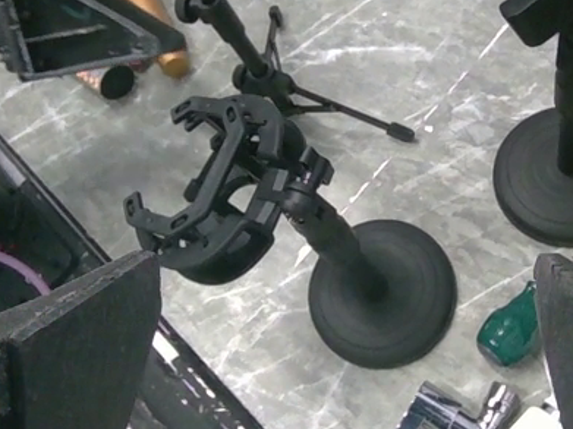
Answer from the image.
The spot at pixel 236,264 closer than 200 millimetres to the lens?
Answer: no
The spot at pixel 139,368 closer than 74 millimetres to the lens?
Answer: no
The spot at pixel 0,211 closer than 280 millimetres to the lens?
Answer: no
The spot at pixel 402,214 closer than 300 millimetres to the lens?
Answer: no
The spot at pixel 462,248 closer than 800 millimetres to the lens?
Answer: yes
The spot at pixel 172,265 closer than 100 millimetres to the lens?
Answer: no
